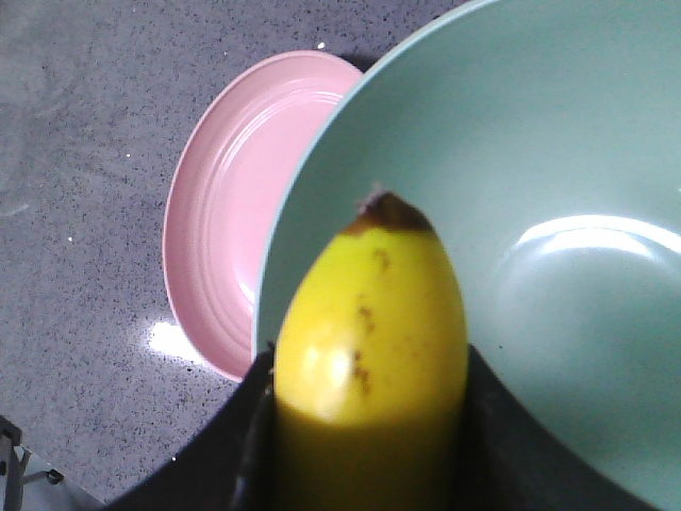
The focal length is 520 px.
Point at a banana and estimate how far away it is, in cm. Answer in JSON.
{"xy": [372, 353], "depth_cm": 8.2}
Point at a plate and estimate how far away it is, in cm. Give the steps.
Pixel: (247, 144)
Edge pixels: (186, 335), (295, 51)
Apparent size = √((295 - 186)² + (335 - 51)²) = 304 px
Physical size ≈ 19.3 cm
Depth = focal length · physical size / apparent size = 520 · 19.3 / 304 = 33.0 cm
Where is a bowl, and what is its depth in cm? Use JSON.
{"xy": [524, 117], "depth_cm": 19.5}
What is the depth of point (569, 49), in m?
0.167
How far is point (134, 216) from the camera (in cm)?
46.2
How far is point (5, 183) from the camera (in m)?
0.682
